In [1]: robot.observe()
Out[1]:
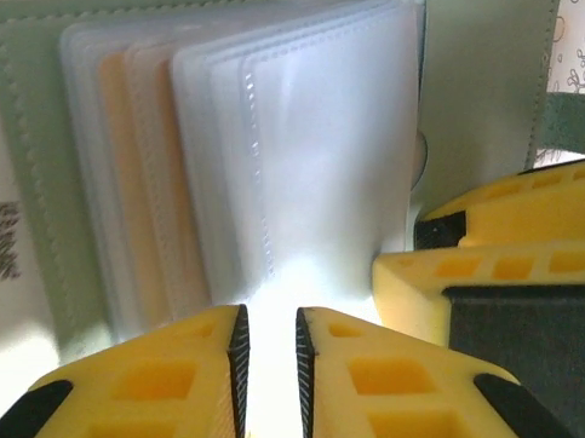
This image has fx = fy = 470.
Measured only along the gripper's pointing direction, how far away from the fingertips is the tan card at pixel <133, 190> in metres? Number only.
0.014
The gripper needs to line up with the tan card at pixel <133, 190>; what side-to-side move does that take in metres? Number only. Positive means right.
-0.029
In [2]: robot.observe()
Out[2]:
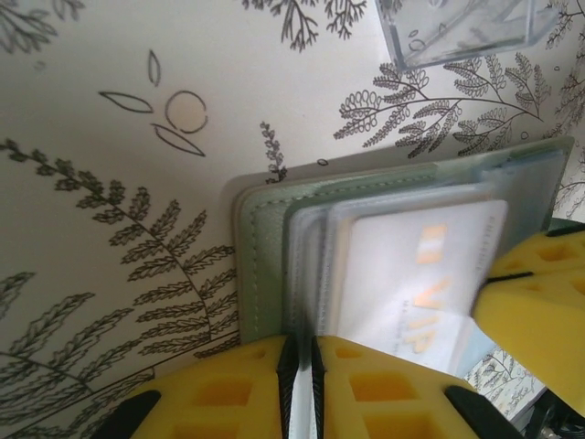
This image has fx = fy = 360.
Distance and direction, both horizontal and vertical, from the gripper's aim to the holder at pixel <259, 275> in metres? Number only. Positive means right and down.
[-0.010, -0.025]
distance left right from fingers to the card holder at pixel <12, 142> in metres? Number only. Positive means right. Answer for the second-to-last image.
-0.048
